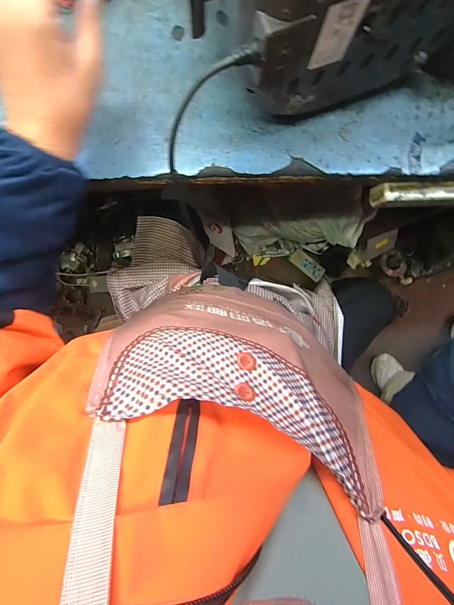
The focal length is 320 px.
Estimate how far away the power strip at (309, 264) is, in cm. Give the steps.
Edge pixels: (292, 253), (322, 277)
Physical size ≈ 14.6 cm
Apparent size = √((322 − 292)² + (277 − 253)²) = 38 px
Distance from the camera = focal length × physical size / apparent size = 320 × 14.6 / 38 = 122.9 cm
